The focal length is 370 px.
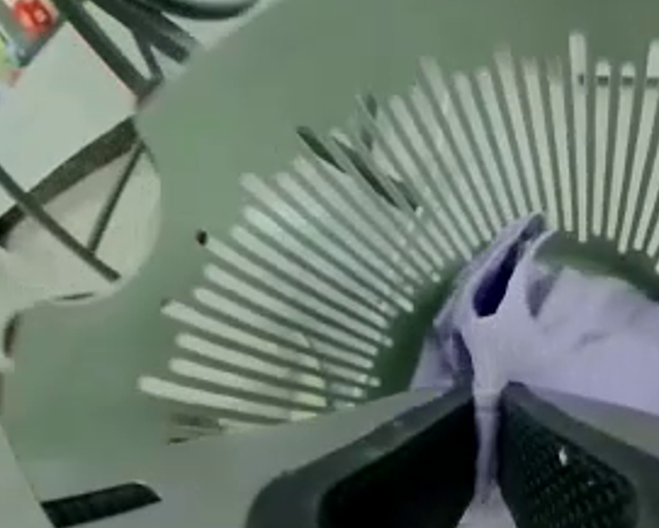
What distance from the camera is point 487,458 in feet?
0.324

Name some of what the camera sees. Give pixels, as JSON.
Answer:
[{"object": "purple garment", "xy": [606, 344]}]

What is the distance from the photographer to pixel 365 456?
0.072 metres

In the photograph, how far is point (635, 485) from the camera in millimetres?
43

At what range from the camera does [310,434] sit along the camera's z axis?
8.3cm

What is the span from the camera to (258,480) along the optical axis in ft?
0.229
